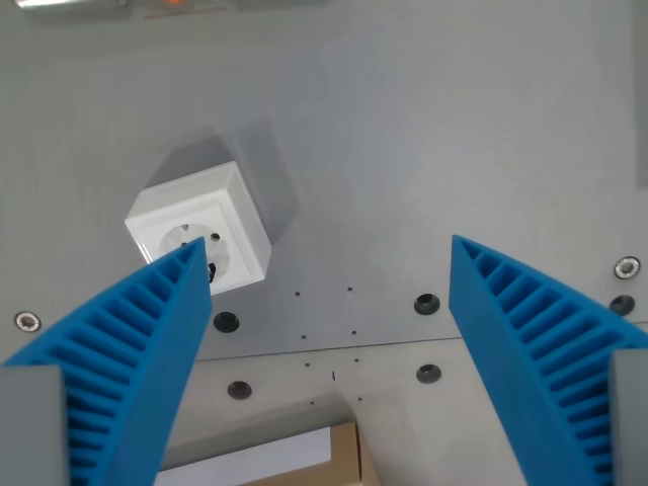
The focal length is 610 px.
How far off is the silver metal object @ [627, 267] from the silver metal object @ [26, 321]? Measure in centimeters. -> 41.0
